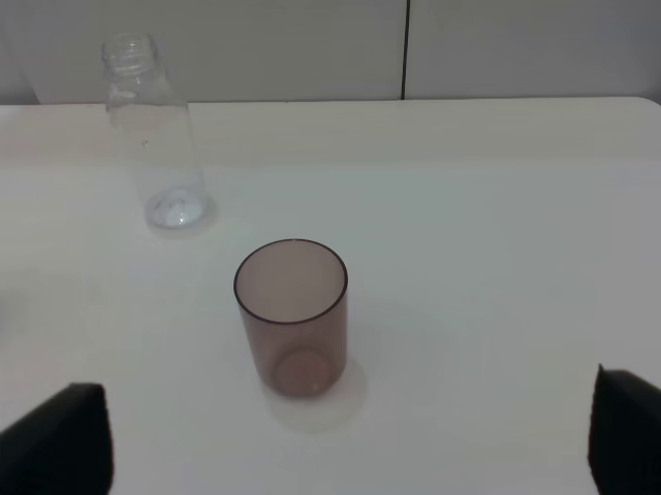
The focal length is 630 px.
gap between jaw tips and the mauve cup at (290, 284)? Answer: The mauve cup at (290, 284) sits 0.301 metres from the gripper's fingertips.
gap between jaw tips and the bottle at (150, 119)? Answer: The bottle at (150, 119) sits 0.424 metres from the gripper's fingertips.
